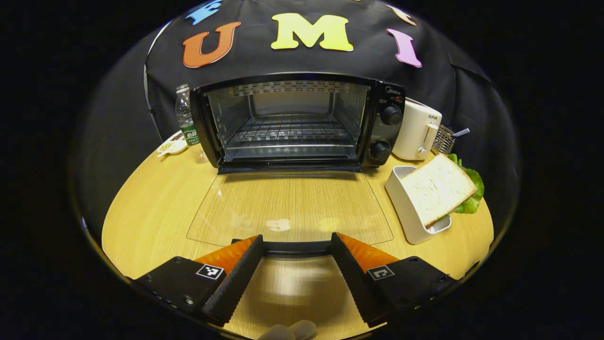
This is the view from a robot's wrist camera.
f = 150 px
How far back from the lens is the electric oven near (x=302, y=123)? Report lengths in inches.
14.3
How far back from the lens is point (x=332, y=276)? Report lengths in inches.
5.0
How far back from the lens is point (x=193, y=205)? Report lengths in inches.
8.3
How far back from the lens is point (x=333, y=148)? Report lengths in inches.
10.3
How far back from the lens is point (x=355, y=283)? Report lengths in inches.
2.8
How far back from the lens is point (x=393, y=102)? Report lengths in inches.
6.6
